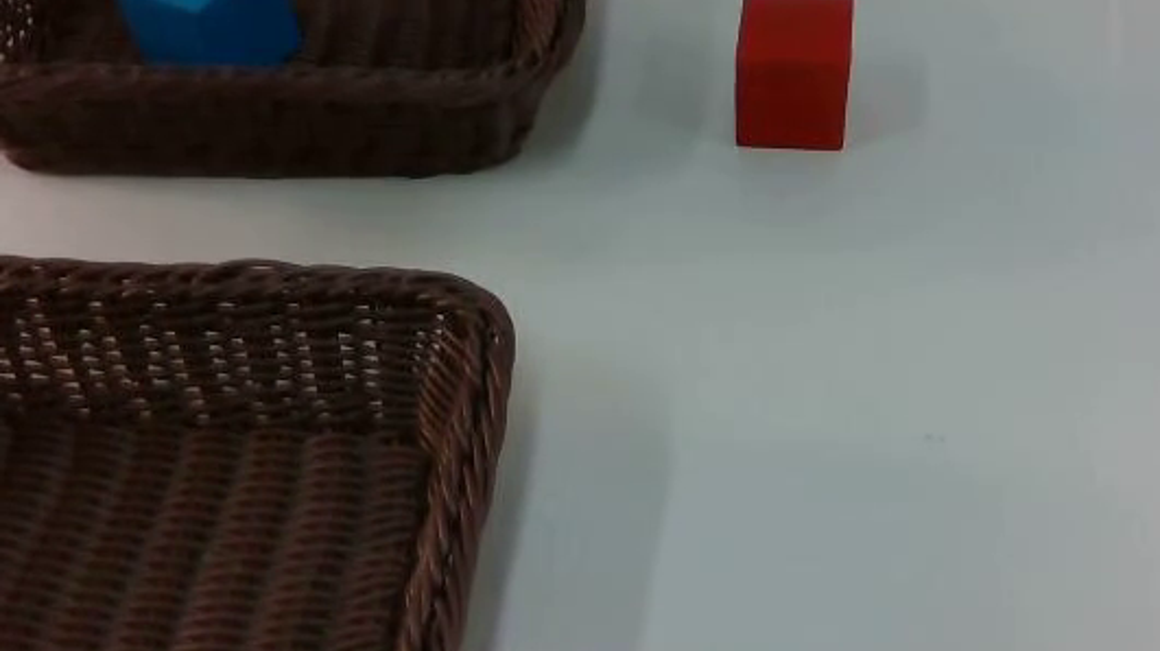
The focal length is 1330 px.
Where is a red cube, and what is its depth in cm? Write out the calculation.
Location: (794, 64)
Endpoints: (736, 67), (850, 72)
Size in the image = sqrt((850 - 736)^2 + (72 - 67)^2) = 114 px
True size: about 4.8 cm
Depth = focal length * true size / size in the image = 1330 * 4.8 / 114 = 56.0 cm
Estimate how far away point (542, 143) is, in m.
0.61
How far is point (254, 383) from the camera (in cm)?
48.0
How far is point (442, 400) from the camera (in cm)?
45.7
